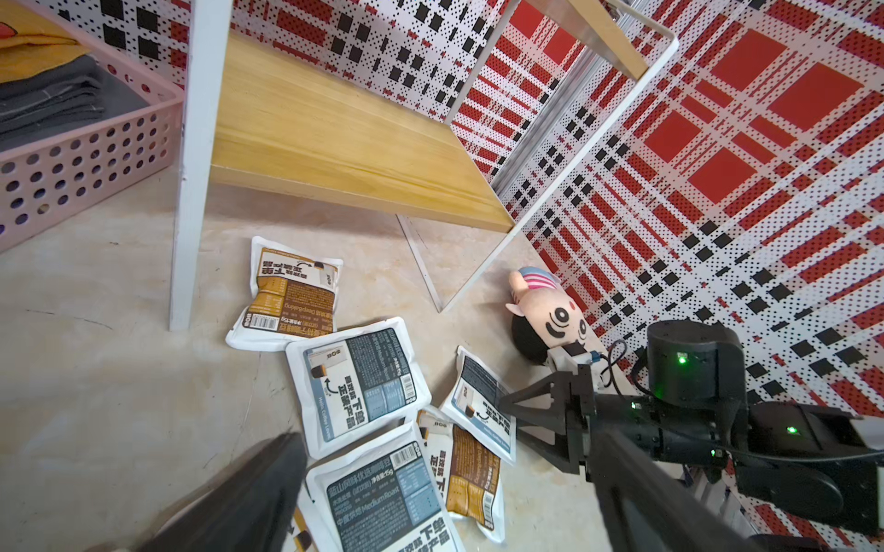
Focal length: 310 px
- Is the pink slatted basket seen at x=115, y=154 less than 800 millimetres away from the gripper tips or not?
- Yes
- gripper has to go right for the doll-head plush?
- Yes
- Give me the depth of the doll-head plush. No need to be exact. Say it as you would aloud.
- Four hundred thirty-seven millimetres
